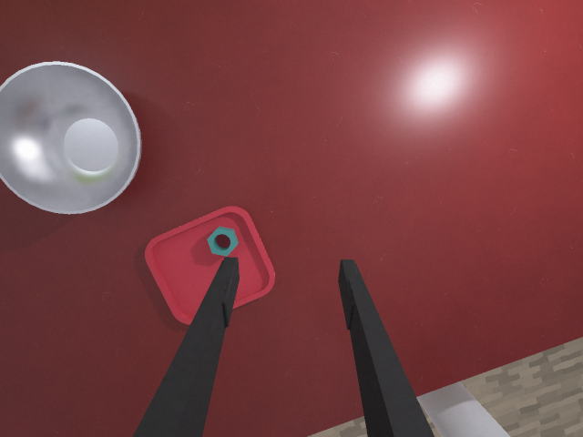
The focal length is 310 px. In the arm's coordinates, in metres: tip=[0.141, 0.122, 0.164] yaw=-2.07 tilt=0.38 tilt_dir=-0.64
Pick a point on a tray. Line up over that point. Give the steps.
Tray: pixel (196, 264)
Spot straight below the gripper: (279, 213)
Error right in the picture ≈ -0.106 m
Error up in the picture ≈ -0.068 m
Picture right, in the arm's axes = (cos(yaw), sin(yaw)) = (cos(-2.07), sin(-2.07)) = (-0.479, -0.878)
Picture up, in the arm's axes = (-sin(yaw), cos(yaw)) = (0.878, -0.479)
Move = error right × picture right + error up × picture up = -0.106 × (-0.479, -0.878) + (-0.068) × (0.878, -0.479) = (-0.009, 0.126) m
Target = tip + move = (0.141, 0.122) + (-0.009, 0.126) = (0.132, 0.248) m
Length of the move = √((-0.009)² + 0.126²) = 0.126 m
Lined up already (within 0.02 m)? 0.126 ≥ 0.02, so no
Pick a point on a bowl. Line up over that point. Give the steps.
Bowl: pixel (66, 137)
Spot straight below the gripper: (279, 213)
Error right in the picture ≈ -0.256 m
Error up in the picture ≈ 0.087 m
Picture right, in the arm's axes = (cos(yaw), sin(yaw)) = (cos(-2.07), sin(-2.07)) = (-0.479, -0.878)
Picture up, in the arm's axes = (-sin(yaw), cos(yaw)) = (0.878, -0.479)
Move = error right × picture right + error up × picture up = -0.256 × (-0.479, -0.878) + 0.087 × (0.878, -0.479) = (0.199, 0.183) m
Target = tip + move = (0.141, 0.122) + (0.199, 0.183) = (0.340, 0.305) m
Length of the move = √(0.199² + 0.183²) = 0.270 m
Lined up already (within 0.02 m)? 0.270 ≥ 0.02, so no
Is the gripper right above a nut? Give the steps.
Nut: pixel (216, 247)
Spot straight below the gripper: (279, 213)
Error right in the picture ≈ -0.078 m
Error up in the picture ≈ -0.043 m
Picture right, in the arm's axes = (cos(yaw), sin(yaw)) = (cos(-2.07), sin(-2.07)) = (-0.479, -0.878)
Picture up, in the arm's axes = (-sin(yaw), cos(yaw)) = (0.878, -0.479)
Move = error right × picture right + error up × picture up = -0.078 × (-0.479, -0.878) + (-0.043) × (0.878, -0.479) = (0.000, 0.089) m
Target = tip + move = (0.141, 0.122) + (0.000, 0.089) = (0.141, 0.211) m
Length of the move = √(0.000² + 0.089²) = 0.089 m
Lined up (within 0.02 m)? 0.089 ≥ 0.02, so no
